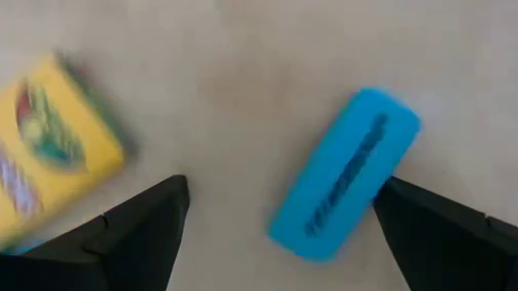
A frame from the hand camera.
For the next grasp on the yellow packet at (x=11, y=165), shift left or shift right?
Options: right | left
left
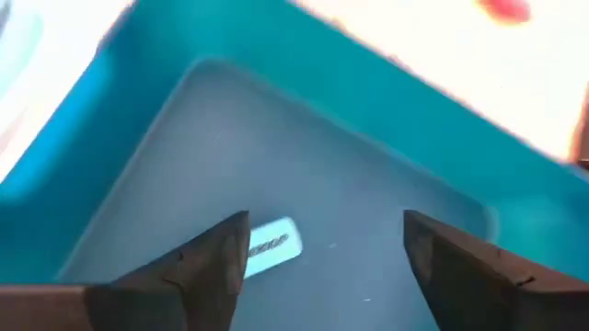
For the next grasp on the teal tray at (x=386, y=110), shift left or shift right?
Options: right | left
right
